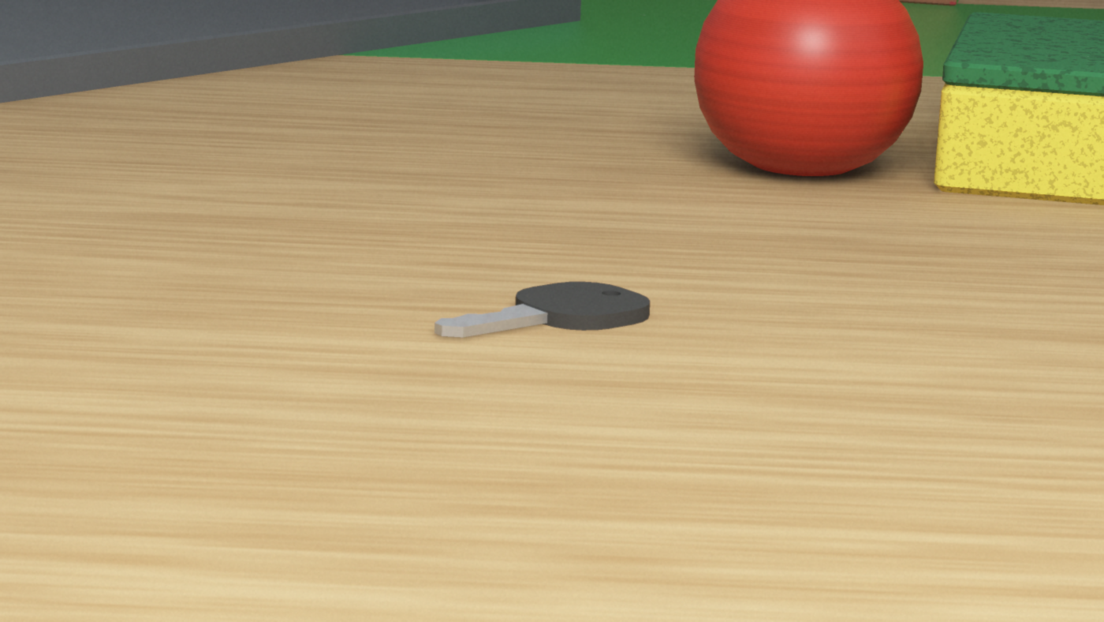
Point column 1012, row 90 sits 23 inches from the camera.
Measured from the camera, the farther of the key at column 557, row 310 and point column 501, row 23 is point column 501, row 23.
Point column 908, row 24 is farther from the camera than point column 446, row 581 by 11 inches.
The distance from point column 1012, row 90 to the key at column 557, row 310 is 7 inches.
